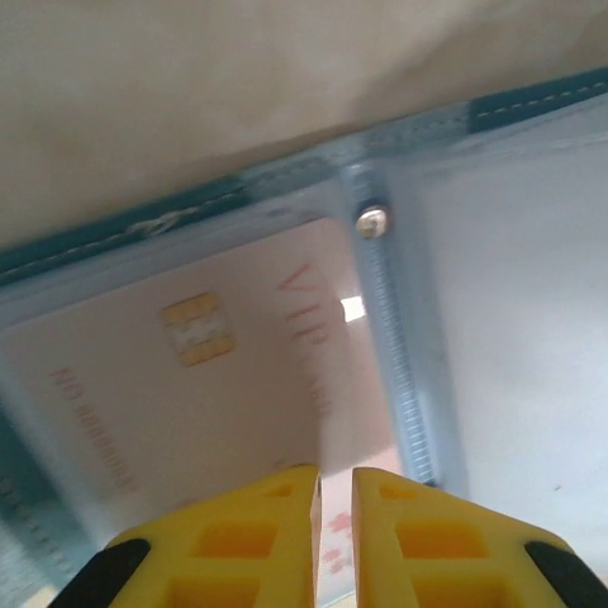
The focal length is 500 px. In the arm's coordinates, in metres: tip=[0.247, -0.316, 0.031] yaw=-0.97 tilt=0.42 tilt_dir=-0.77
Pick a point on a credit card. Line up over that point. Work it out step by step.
Credit card: pixel (190, 380)
Where the gripper would land: (324, 468)
Offset right in the image ~ -0.023 m
Offset up in the image ~ 0.024 m
Image right, in the arm's axes = (cos(yaw), sin(yaw)) = (cos(-0.97), sin(-0.97)) = (0.565, -0.825)
Image up, in the arm's axes = (-sin(yaw), cos(yaw)) = (0.825, 0.565)
Move = offset right * image right + offset up * image up = -0.023 * (0.565, -0.825) + 0.024 * (0.825, 0.565) = (0.007, 0.033) m
Target = tip + move = (0.247, -0.316) + (0.007, 0.033) = (0.254, -0.283) m
Length of the move = sqrt(0.007**2 + 0.033**2) = 0.034 m
Lined up before the move (within 0.02 m)? 0.034 >= 0.02, so no
